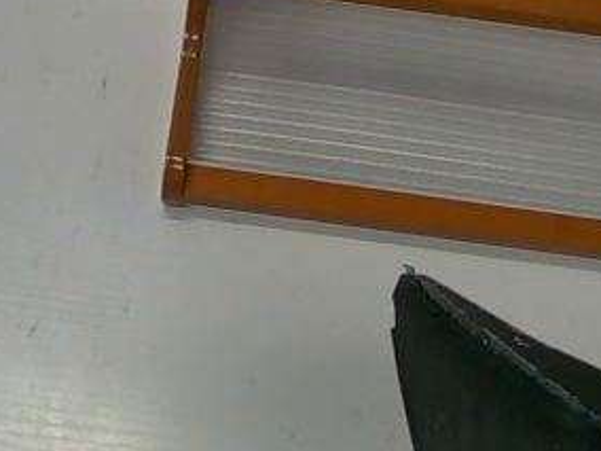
true distance pixel (458,269) to pixel (267,261)	11 cm
viewer distance to pixel (267,261)	47 cm
closer to viewer pixel (70,358) vs pixel (405,81)	Pixel (70,358)
pixel (322,5) camera depth	55 cm
measured distance pixel (322,5) to pixel (401,134)	11 cm
viewer distance to pixel (458,269)	49 cm
range to pixel (331,325)	46 cm
pixel (401,134) range from camera	52 cm
